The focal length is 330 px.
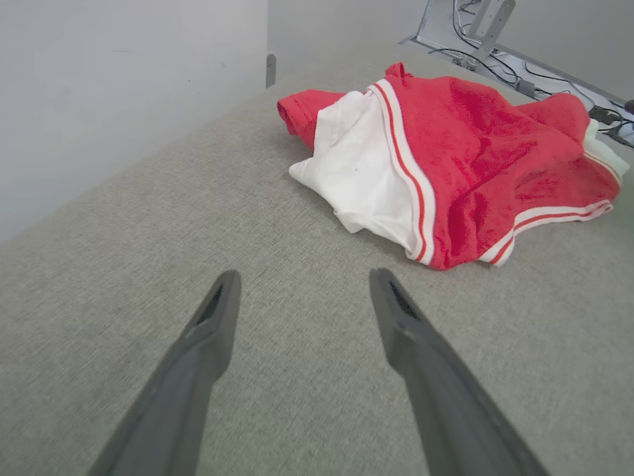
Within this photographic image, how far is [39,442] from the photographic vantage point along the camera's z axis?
144 mm

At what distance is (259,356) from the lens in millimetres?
187

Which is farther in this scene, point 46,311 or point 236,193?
point 236,193

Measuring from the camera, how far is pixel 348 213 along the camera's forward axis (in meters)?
0.253

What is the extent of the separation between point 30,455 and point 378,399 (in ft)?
0.561

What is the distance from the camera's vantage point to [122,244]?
0.230 meters

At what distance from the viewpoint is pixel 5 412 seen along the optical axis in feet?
0.494

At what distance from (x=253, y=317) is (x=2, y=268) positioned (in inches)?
6.84

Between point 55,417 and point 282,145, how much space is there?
0.874 ft

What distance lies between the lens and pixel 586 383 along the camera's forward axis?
0.219 m

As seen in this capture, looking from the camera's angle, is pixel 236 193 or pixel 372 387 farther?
pixel 236 193

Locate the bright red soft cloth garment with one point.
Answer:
[480,152]

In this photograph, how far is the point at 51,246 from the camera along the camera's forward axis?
0.222 m

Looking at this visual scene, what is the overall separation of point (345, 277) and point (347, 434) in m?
0.098

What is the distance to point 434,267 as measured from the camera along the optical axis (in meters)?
0.248

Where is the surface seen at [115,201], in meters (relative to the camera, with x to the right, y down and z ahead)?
(-0.164, -0.029, 0.256)

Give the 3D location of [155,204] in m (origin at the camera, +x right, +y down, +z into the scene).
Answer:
(-0.132, -0.027, 0.260)
